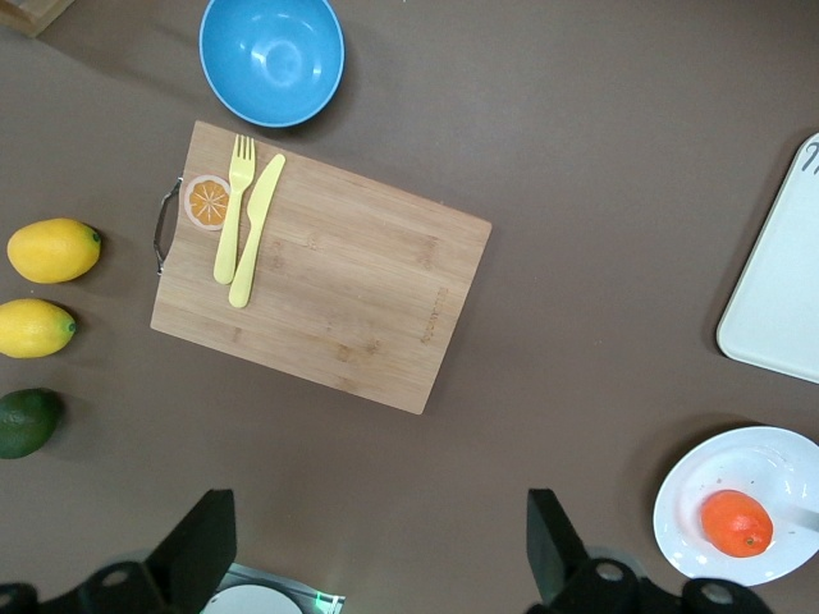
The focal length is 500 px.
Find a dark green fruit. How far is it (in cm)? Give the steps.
Position in the image: (26, 424)
Opposite edges: (31, 389), (31, 453)
Span in pixels = 453 - 389 = 64 px
Physical span ~ 7.2 cm
Distance from the camera = focal length * physical span / span in pixels = 500 * 7.2 / 64 = 56.2 cm
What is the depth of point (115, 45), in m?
0.507
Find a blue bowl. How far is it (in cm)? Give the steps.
Position in the image: (271, 58)
Opposite edges: (201, 63), (343, 63)
Span in pixels = 343 - 201 = 142 px
Physical span ~ 13.3 cm
Distance from the camera = focal length * physical span / span in pixels = 500 * 13.3 / 142 = 46.8 cm
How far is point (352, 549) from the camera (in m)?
0.646
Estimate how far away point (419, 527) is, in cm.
63.8
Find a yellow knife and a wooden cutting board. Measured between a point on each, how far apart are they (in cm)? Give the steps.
Yellow knife: at (257, 230), depth ~ 53.5 cm
Wooden cutting board: at (347, 283), depth ~ 55.2 cm
Difference across the image ~ 11.0 cm
Depth difference = 55.2 - 53.5 = 1.7 cm
Total distance = sqrt(difference across the image**2 + depth difference**2) = sqrt(11.0**2 + 1.7**2) = 11.1 cm
